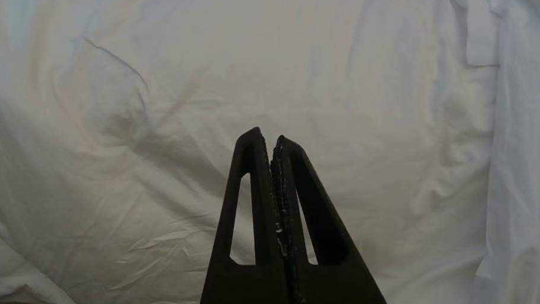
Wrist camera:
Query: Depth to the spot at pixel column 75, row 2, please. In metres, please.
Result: 0.417
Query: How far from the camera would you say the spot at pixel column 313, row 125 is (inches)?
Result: 14.1
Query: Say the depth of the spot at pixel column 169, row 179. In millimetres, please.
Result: 376
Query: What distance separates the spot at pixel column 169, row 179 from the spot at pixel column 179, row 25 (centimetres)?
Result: 16.5
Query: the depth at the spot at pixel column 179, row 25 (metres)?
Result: 0.407
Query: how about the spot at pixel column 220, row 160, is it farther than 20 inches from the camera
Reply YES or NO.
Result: NO
